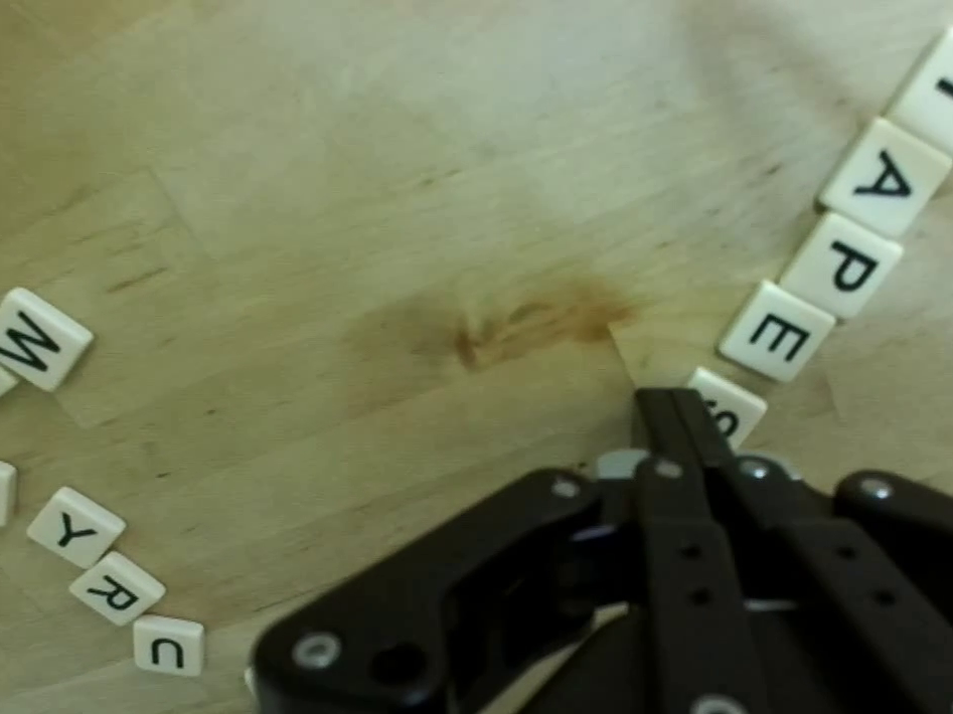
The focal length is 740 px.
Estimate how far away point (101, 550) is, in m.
0.196
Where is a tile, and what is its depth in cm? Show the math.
Position in the image: (890, 174)
Edges: (846, 155), (925, 205)
Span in the image = √((925 − 846)² + (205 − 155)²) = 93 px
Actual span ≈ 2.0 cm
Depth = focal length × actual span / span in the image = 740 × 2.0 / 93 = 15.9 cm
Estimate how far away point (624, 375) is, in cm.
17.2
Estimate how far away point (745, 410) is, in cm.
17.4
